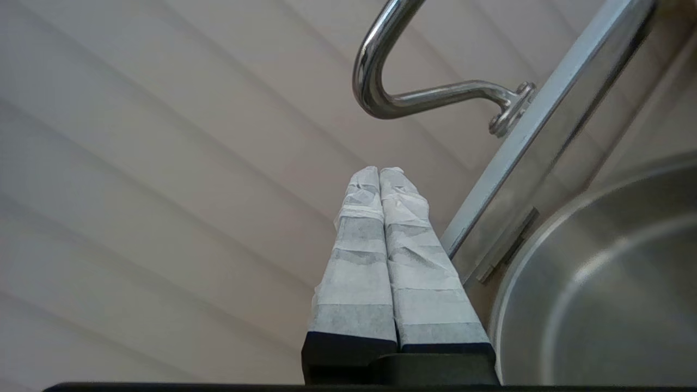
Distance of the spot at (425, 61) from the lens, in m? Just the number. 0.41
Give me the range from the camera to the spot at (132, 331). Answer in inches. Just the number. 15
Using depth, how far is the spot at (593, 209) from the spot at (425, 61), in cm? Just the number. 24
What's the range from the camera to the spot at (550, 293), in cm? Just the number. 35
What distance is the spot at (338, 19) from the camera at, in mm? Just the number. 376
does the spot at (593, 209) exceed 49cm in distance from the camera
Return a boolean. false
